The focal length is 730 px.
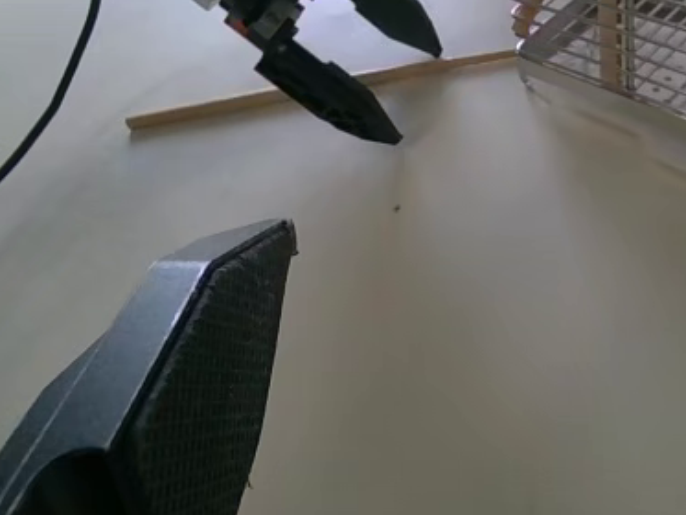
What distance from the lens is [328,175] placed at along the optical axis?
1.173 ft

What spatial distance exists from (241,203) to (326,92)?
0.224 ft

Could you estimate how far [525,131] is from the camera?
0.339m

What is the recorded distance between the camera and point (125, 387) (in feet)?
0.219

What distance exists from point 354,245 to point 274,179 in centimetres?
6.6

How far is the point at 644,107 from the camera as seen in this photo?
31.9cm

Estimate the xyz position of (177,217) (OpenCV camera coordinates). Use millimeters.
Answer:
(-80, -20, 369)

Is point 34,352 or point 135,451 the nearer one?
point 135,451

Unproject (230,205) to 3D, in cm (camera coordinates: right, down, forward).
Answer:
(-5.4, -2.6, 36.3)

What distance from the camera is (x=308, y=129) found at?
0.384m

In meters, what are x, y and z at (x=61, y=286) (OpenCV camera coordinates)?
(-0.131, 0.012, 0.360)

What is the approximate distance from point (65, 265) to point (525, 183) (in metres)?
0.223

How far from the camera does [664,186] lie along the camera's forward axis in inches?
11.52

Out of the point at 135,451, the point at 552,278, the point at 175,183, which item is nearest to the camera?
the point at 135,451

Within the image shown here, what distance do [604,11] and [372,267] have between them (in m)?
0.156

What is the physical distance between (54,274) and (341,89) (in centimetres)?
16.4

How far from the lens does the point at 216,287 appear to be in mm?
79

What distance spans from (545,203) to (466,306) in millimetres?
61

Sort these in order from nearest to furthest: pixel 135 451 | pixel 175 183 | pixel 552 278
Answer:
1. pixel 135 451
2. pixel 552 278
3. pixel 175 183

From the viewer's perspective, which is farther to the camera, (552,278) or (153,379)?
(552,278)

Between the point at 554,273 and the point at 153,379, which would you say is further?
the point at 554,273

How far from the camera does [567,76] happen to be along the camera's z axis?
13.65 inches

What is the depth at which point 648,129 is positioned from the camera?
31.6 centimetres
